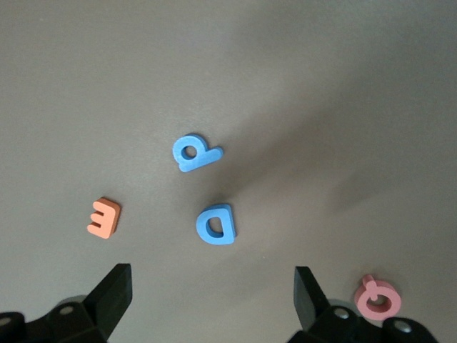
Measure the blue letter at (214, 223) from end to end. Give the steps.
True span ≈ 3.2 cm
Edge pixels: (211, 205), (218, 244)
Span in the image = √((218 − 211)² + (244 − 205)²) = 40 px
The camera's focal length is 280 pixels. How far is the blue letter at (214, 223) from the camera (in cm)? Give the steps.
Distance = focal length × true span ÷ span in the image = 280 × 3.2 ÷ 40 = 22.4 cm
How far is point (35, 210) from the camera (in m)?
0.24
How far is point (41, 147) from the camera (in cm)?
22.3
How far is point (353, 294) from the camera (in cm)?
22.7
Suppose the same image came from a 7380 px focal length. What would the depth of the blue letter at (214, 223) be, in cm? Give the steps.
Distance = focal length × true span ÷ span in the image = 7380 × 3.2 ÷ 40 = 590.4 cm
